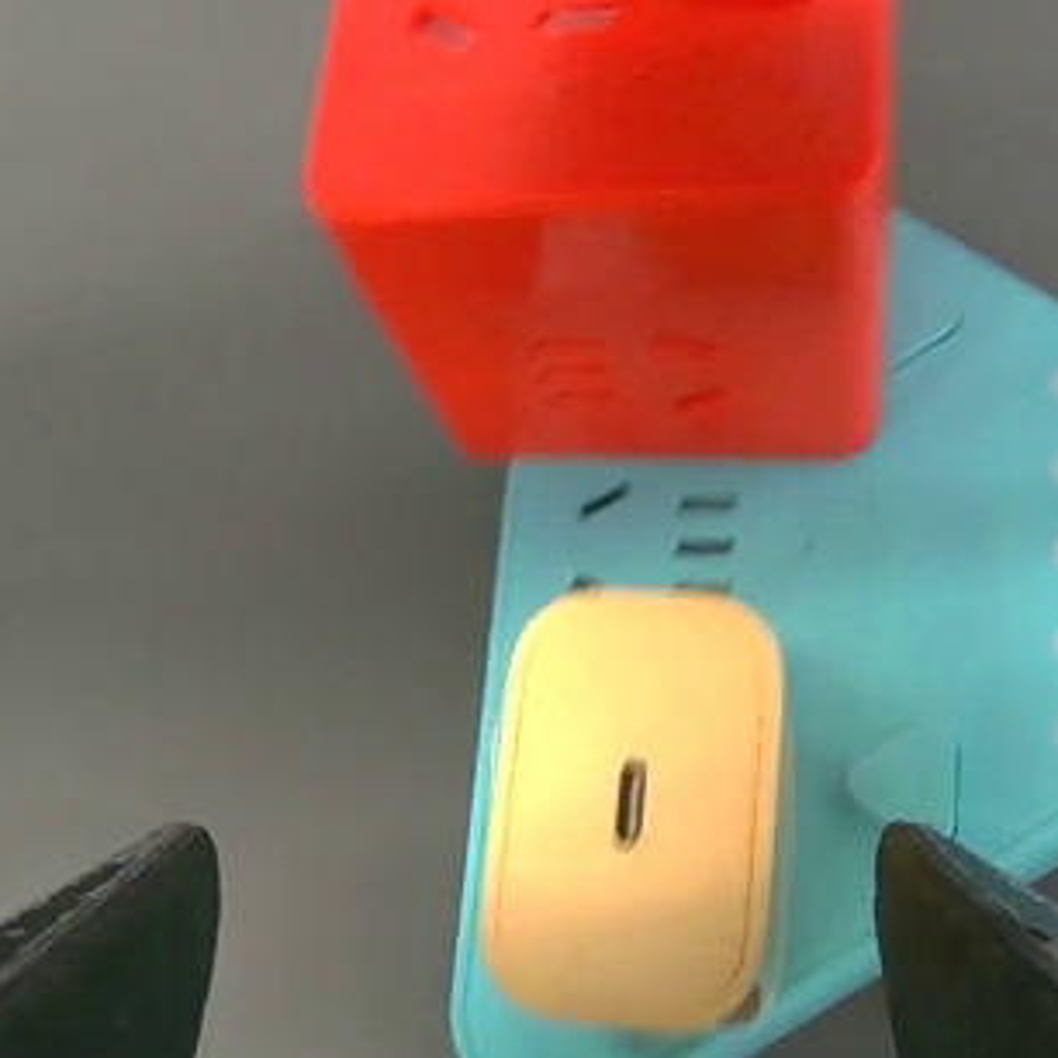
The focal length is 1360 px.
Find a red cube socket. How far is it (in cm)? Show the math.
Position in the image: (603, 143)
Opposite edges: (312, 145), (886, 145)
Apparent size = 886 - 312 = 574 px
Real size ≈ 5.6 cm
Distance from the camera = focal length * real size / apparent size = 1360 * 5.6 / 574 = 13.3 cm
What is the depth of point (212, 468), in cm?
22.5
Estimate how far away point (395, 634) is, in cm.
21.7
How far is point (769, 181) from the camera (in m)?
0.124
